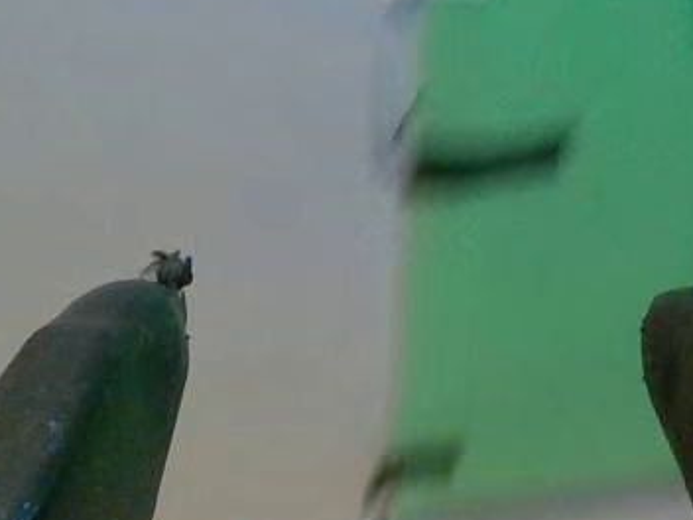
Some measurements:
Input: What's the z-distance of the spot at (459, 371) from the camera?
Output: 0.368 m.
Input: What's the z-distance of the spot at (648, 130) from the camera?
Output: 0.325 m.
Input: What's the z-distance of the spot at (394, 322) from the camera?
Output: 0.352 m.
Input: What's the z-distance of the spot at (589, 130) from the camera?
Output: 0.321 m.
Input: What's the z-distance of the spot at (491, 130) from the camera?
Output: 0.314 m.
Input: What's the z-distance of the spot at (430, 353) from the camera?
Output: 0.361 m.
Input: i need the depth for the spot at (14, 367)
Output: 0.075 m.
